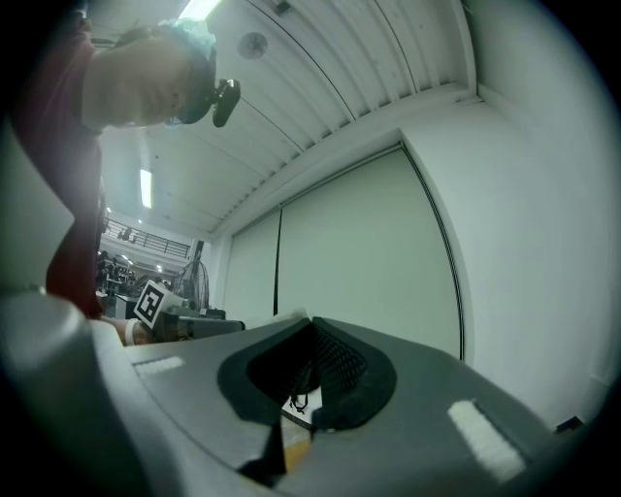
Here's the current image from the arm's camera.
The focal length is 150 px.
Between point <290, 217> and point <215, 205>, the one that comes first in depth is point <290, 217>.
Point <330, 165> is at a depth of one hundred fifty centimetres.
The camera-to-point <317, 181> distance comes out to one hundred seventy-three centimetres.
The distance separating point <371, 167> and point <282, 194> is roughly one hundred nineteen centimetres.
